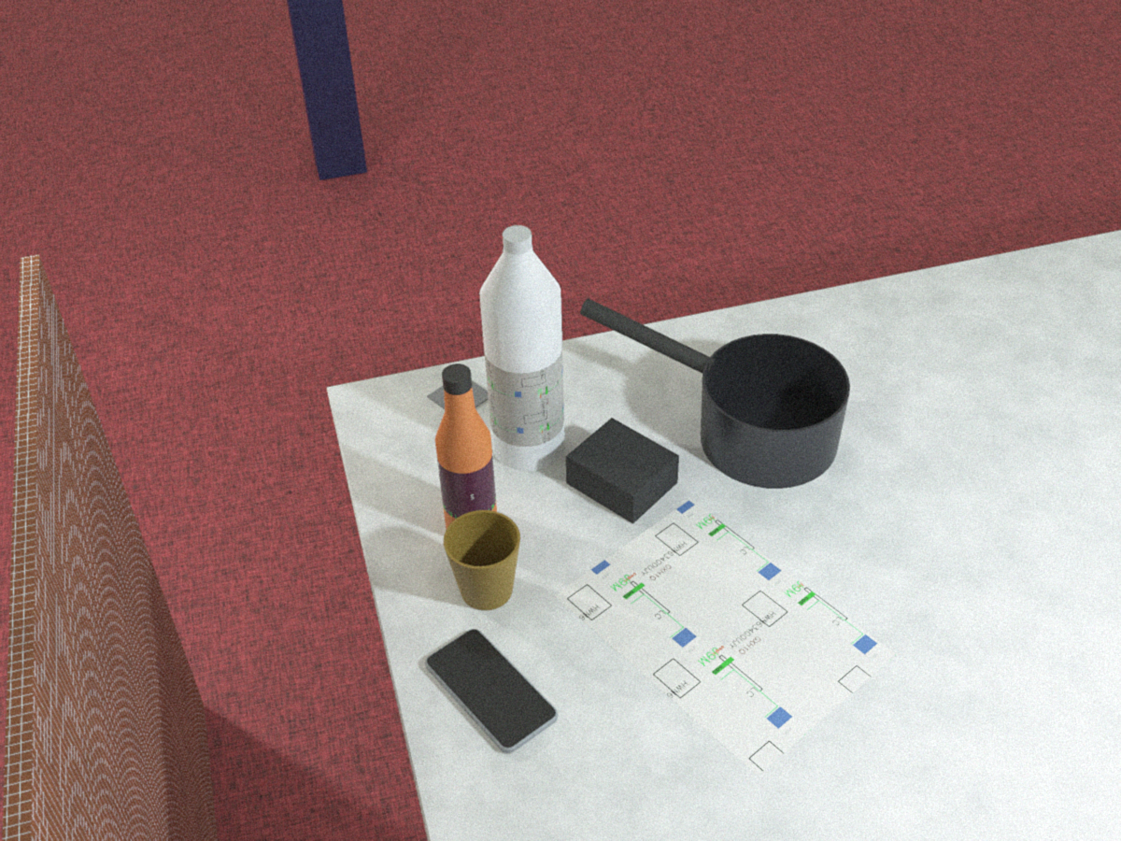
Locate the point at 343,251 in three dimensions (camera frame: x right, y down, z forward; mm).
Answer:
(-479, -372, 2903)

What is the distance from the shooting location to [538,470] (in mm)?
1561

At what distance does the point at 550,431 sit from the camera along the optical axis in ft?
5.02

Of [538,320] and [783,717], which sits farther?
[538,320]

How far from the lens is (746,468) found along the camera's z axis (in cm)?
151.8

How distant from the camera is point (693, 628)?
1388mm

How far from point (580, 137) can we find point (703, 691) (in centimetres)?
212.3

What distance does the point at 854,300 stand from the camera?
177.9 centimetres

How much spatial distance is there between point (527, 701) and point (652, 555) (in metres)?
0.24

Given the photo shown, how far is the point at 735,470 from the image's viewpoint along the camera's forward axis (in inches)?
60.27

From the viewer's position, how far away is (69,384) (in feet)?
4.83

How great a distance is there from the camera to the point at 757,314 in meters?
1.76

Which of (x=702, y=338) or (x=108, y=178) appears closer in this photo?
(x=702, y=338)

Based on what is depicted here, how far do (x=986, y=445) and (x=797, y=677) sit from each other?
1.392 feet

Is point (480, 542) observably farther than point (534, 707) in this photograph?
Yes

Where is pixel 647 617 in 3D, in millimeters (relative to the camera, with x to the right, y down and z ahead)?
(93, 209, 1400)

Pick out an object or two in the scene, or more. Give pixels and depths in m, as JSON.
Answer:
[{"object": "cup", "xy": [483, 548], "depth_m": 1.429}, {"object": "phone", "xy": [491, 691], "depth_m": 1.328}]

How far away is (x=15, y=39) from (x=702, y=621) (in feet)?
10.09
